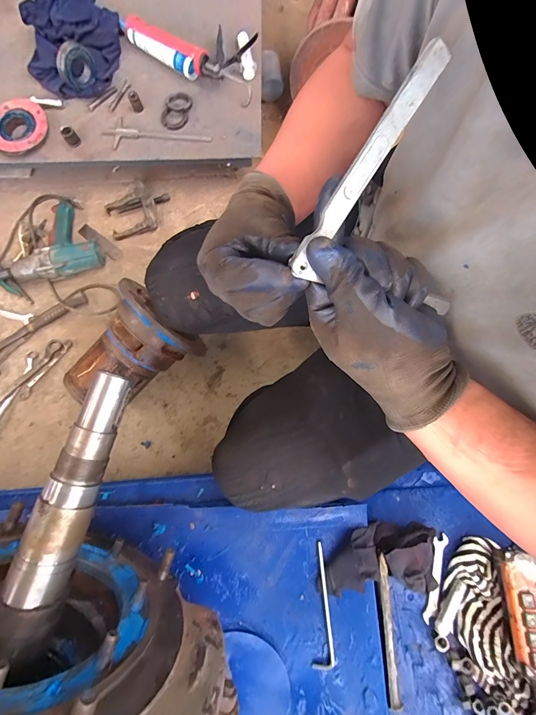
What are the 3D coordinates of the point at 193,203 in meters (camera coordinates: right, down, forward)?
(-0.220, -0.453, 0.929)

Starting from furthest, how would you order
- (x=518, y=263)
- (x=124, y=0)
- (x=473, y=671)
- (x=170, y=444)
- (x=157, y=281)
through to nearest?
(x=124, y=0) > (x=170, y=444) > (x=473, y=671) > (x=157, y=281) > (x=518, y=263)

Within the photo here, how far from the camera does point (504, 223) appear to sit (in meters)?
0.210

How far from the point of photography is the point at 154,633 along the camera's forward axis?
34.7 cm

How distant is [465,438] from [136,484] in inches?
21.97

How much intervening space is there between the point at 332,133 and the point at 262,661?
77.6cm

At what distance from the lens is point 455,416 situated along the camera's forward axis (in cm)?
23.9

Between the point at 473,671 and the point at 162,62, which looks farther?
the point at 162,62

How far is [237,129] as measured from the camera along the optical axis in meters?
0.840

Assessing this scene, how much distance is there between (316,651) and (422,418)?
52.0 centimetres

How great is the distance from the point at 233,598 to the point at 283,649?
0.365 ft

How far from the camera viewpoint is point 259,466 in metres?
0.444

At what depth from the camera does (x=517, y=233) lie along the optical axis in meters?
0.208

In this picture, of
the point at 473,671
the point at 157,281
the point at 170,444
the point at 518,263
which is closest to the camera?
the point at 518,263

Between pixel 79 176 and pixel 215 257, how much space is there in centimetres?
95.6

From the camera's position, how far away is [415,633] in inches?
20.99

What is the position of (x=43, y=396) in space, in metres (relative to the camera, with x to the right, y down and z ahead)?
(-0.593, 0.102, 0.831)

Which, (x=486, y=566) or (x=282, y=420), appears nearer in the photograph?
(x=282, y=420)

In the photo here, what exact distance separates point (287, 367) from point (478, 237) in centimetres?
62.8

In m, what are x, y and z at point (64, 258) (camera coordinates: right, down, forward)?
(-0.528, -0.257, 0.816)

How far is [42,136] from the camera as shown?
81.4cm

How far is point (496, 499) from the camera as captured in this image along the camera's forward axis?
0.799 feet

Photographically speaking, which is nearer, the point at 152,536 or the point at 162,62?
the point at 152,536
